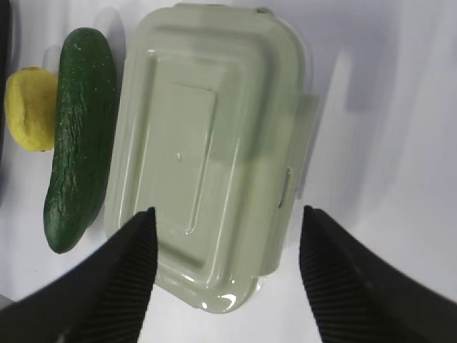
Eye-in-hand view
Quick question: up or down in the image to get the gripper closer to the cucumber at 86,88?

Up.

Is the cucumber at 86,88 offset to the right relative to the end effector? Yes or no?

No.

Is the yellow lemon at 31,94 past the 40 cm mark from the gripper's fingertips when measured in a straight line? Yes or no?

No.

